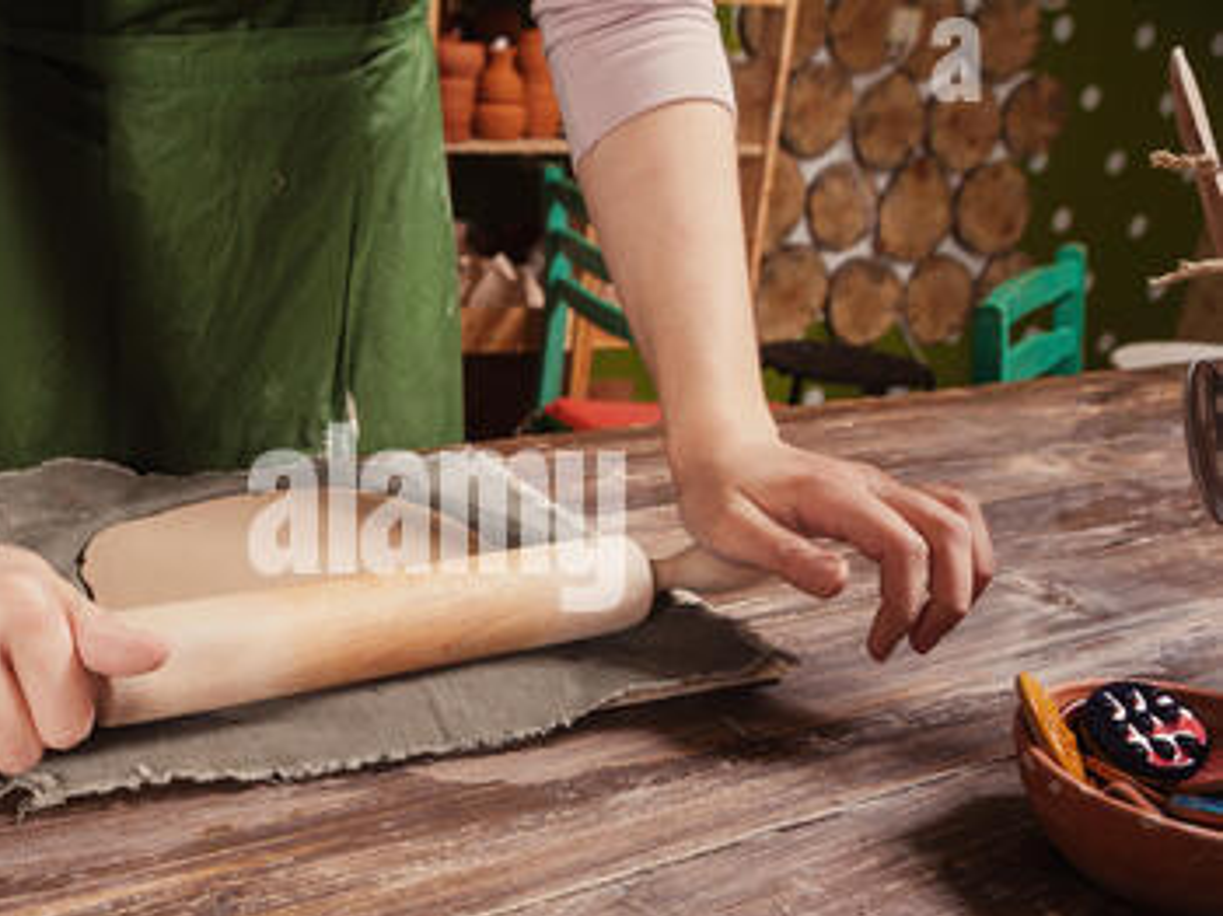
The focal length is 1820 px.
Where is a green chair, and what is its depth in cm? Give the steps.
Position in the image: (1043, 344)
Opposite edges: (980, 382), (1084, 249)
Size in the image = sqrt((1084 - 980)^2 + (382 - 249)^2) = 169 px
Real size ≈ 23.0 cm
Distance from the camera = focal length * real size / size in the image = 1820 * 23.0 / 169 = 247.7 cm
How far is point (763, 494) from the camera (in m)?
1.282
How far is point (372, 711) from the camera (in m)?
1.177
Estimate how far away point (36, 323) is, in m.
1.760
